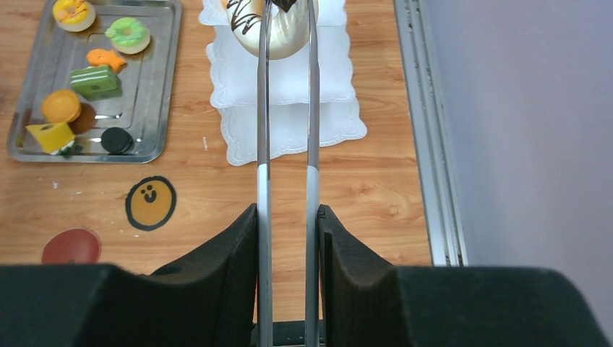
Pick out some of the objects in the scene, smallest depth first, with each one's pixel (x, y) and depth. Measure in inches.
1. white scalloped tray: [233, 69]; 17.2 in
2. red round coaster: [74, 245]; 19.2 in
3. yellow toy cheese: [53, 138]; 19.4 in
4. smiley face coaster: [151, 202]; 20.2 in
5. orange round toy: [61, 105]; 20.4 in
6. black round toy: [116, 140]; 20.7 in
7. green toy block: [88, 82]; 21.1 in
8. metal tray: [142, 108]; 21.9 in
9. orange fish toy: [95, 57]; 22.0 in
10. white scalloped tray: [340, 122]; 22.1 in
11. green toy donut: [129, 35]; 22.2 in

